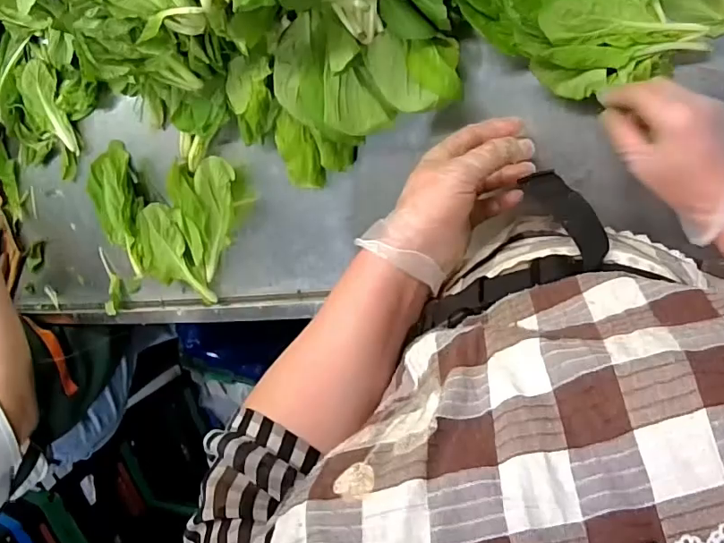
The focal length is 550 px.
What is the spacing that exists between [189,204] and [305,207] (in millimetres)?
149

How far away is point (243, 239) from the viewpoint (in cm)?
63.9

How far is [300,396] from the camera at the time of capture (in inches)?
14.25

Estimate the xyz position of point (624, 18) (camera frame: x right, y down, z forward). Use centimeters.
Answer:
(20.9, -21.4, 38.4)

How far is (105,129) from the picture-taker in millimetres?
678

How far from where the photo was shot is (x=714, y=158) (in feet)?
1.031

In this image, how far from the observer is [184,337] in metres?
1.028

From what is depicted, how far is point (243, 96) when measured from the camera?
514mm

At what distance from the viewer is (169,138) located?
63.0cm

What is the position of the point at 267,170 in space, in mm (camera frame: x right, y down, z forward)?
(-108, -108, 599)

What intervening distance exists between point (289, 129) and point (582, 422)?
1.371 feet

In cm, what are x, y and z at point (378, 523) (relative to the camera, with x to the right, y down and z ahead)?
(0.1, 10.0, 20.3)

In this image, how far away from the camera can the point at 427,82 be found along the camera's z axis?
0.445 metres

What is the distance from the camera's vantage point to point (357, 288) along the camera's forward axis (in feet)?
1.253
